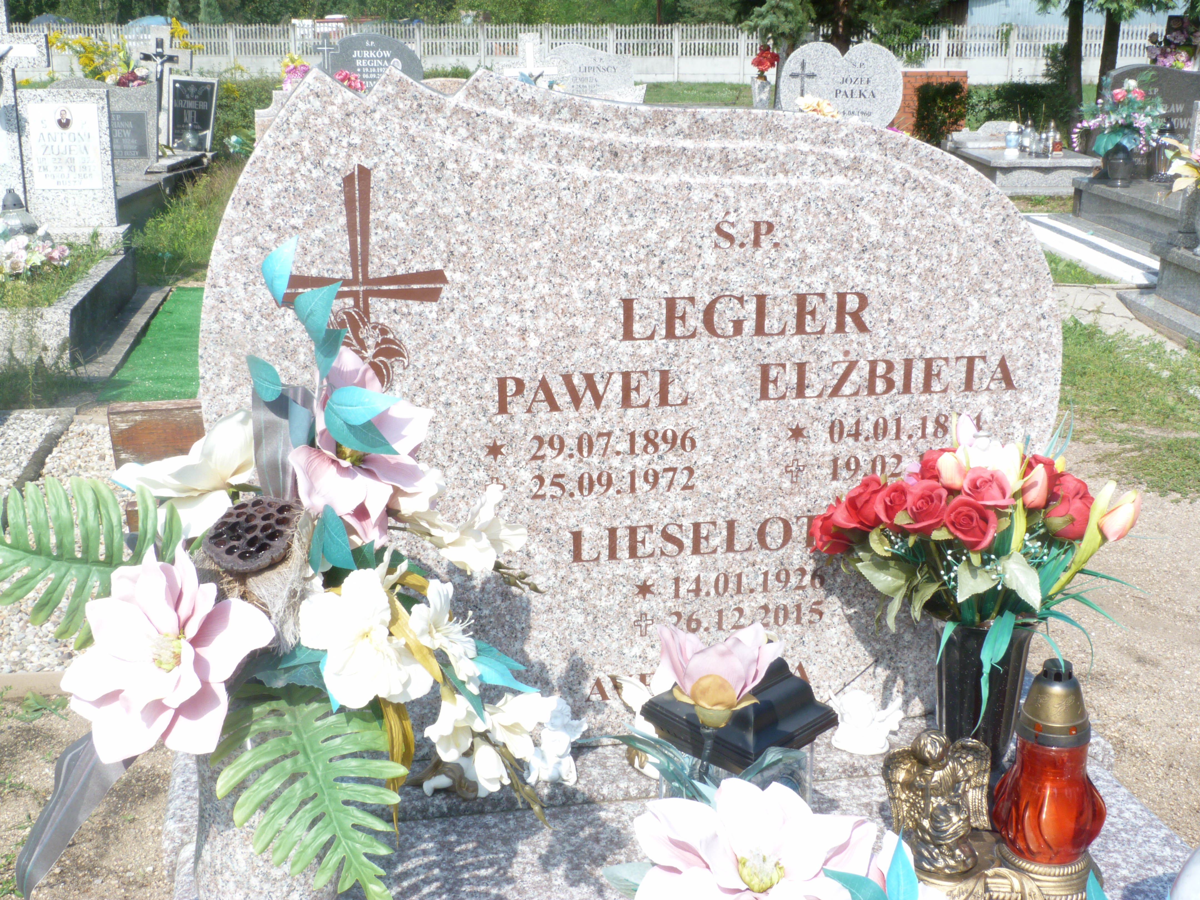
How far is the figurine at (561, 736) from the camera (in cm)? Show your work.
Endpoints: (565, 700), (550, 782)
Real span ≈ 9.9 cm
Apparent span = √((565 - 550)² + (782 - 700)²) = 83 px
Focal length ≈ 1450 px
Distance = focal length · real span / apparent span = 1450 · 9.9 / 83 = 173.0 cm
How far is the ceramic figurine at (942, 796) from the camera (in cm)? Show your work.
Endpoints: (936, 730), (936, 874)
Real span ≈ 14.7 cm
Apparent span = 874 - 730 = 144 px
Distance = focal length · real span / apparent span = 1450 · 14.7 / 144 = 148.0 cm
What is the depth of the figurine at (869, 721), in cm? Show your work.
Endpoints: (829, 704), (901, 704)
Real span ≈ 9.0 cm
Apparent span = 901 - 829 = 72 px
Distance = focal length · real span / apparent span = 1450 · 9.0 / 72 = 181.2 cm
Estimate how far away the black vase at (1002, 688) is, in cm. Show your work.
Endpoints: (1021, 627), (991, 769)
Real span ≈ 17.4 cm
Apparent span = √((1021 - 991)² + (769 - 627)²) = 145 px
Distance = focal length · real span / apparent span = 1450 · 17.4 / 145 = 174.0 cm
